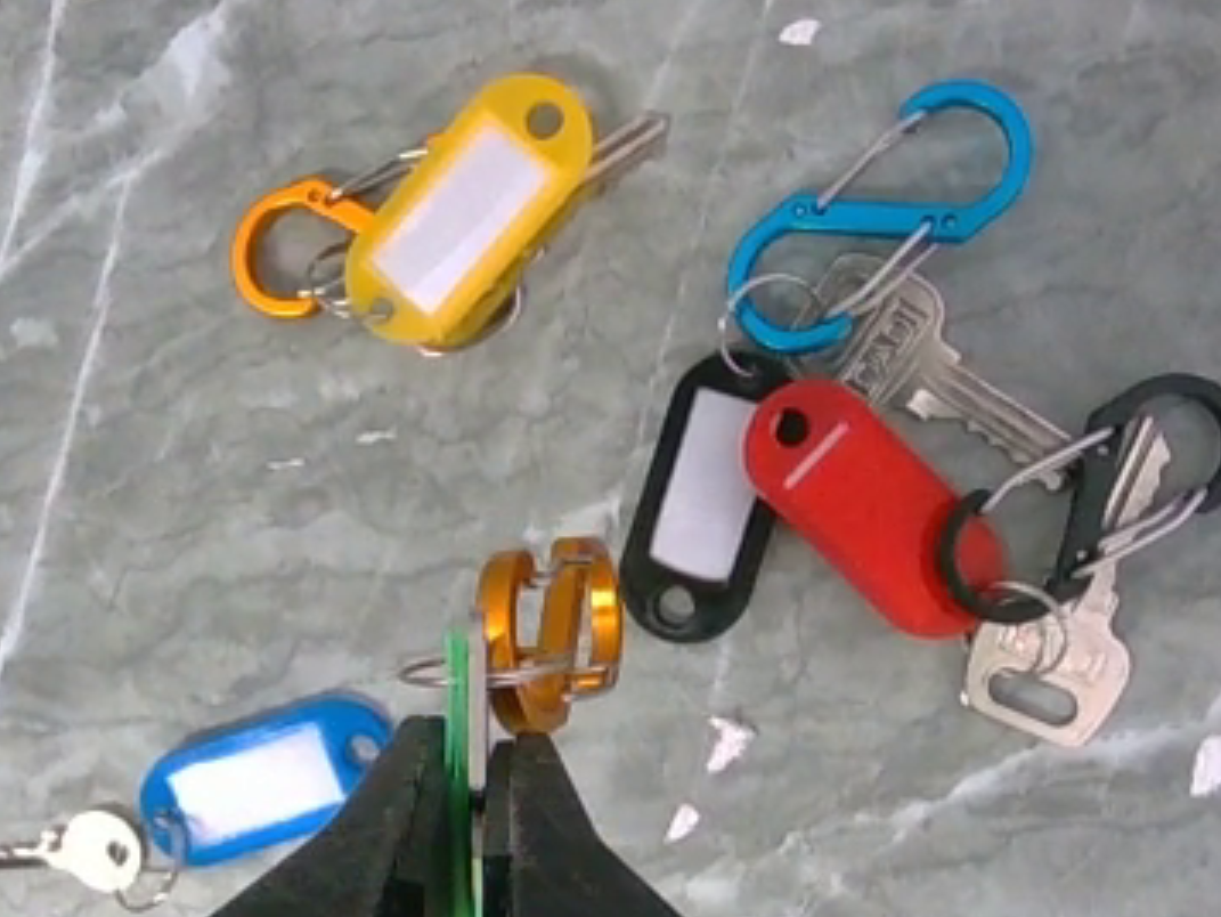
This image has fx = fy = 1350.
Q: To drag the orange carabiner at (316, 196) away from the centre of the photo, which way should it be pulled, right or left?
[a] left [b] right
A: [a] left
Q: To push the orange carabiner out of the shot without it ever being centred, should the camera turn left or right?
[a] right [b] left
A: [a] right
